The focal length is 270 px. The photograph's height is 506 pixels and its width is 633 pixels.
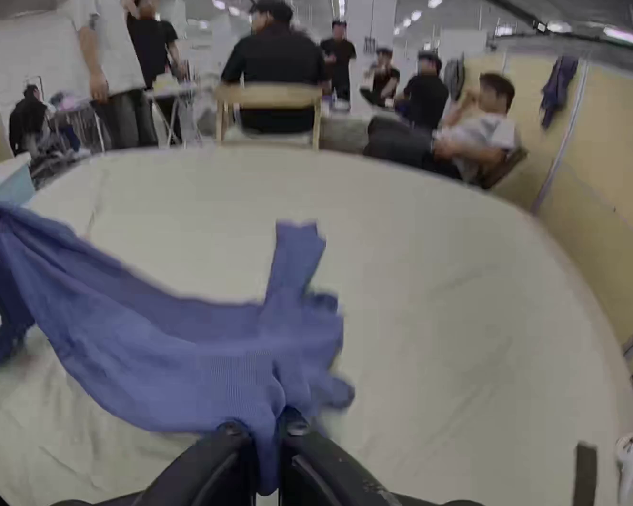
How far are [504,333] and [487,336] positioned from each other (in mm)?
47

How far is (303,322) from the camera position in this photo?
1.123 ft

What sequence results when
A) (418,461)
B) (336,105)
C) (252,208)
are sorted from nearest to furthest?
(418,461), (252,208), (336,105)

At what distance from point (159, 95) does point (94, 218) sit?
1.29 metres

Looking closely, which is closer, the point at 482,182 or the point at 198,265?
the point at 198,265

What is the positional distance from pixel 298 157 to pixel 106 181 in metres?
0.67

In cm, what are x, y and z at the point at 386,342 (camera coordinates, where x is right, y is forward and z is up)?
(10.0, 35.7, -12.0)

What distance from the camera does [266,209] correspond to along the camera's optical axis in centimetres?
59.9

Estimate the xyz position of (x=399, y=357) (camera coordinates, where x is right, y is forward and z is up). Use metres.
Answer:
(0.116, 0.340, -0.136)

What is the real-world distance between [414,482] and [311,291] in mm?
299

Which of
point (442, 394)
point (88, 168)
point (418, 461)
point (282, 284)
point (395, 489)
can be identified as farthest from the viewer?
point (88, 168)

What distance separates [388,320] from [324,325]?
107 millimetres

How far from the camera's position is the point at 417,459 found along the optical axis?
23.2cm

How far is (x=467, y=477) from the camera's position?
0.697 ft

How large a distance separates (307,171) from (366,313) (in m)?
0.55

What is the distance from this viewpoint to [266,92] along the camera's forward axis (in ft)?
3.43

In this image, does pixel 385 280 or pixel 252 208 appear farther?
pixel 252 208

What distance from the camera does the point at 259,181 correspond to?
72.2 centimetres

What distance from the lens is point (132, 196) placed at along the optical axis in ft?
2.02

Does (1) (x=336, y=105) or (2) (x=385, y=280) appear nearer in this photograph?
(2) (x=385, y=280)

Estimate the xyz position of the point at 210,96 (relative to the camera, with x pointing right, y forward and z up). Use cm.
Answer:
(-74.6, 177.0, 123.7)

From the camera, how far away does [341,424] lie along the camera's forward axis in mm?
260

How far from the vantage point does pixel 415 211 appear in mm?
695
